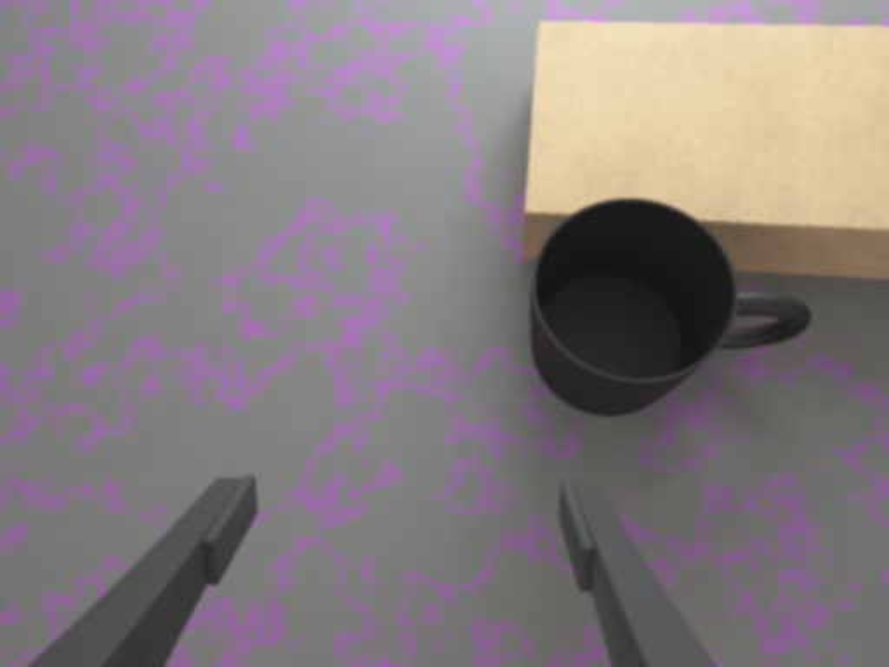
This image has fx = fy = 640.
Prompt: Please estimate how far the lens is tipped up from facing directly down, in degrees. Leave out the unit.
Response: 20

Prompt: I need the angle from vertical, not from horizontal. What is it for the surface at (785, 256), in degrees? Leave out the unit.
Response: 0

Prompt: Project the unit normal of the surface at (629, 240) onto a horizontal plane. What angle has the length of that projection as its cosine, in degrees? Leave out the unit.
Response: 2

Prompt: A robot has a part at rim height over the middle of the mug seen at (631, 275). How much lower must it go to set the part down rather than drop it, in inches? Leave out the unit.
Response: 2.7

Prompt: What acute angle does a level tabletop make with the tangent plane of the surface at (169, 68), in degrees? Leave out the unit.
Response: 0

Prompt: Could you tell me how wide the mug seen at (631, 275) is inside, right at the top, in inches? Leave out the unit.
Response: 3.1

